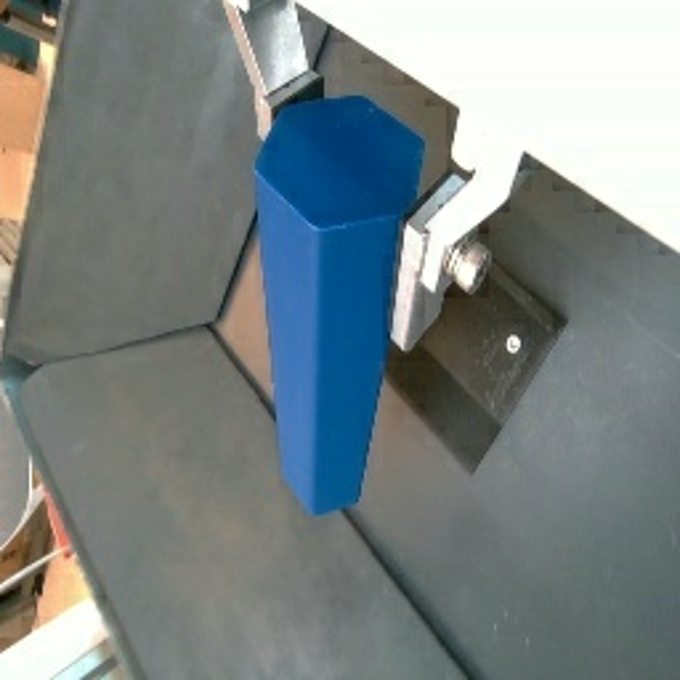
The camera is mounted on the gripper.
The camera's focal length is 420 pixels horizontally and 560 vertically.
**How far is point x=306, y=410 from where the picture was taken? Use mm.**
Estimated at 153 mm.

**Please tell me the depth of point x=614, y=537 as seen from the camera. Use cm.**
I'd say 29.6 cm.

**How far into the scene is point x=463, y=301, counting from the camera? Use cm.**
33.6 cm or so.

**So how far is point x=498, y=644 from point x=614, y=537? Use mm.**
It comes to 116 mm.

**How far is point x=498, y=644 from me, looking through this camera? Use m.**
0.343 m or so.

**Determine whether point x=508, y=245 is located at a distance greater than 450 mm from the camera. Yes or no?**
no

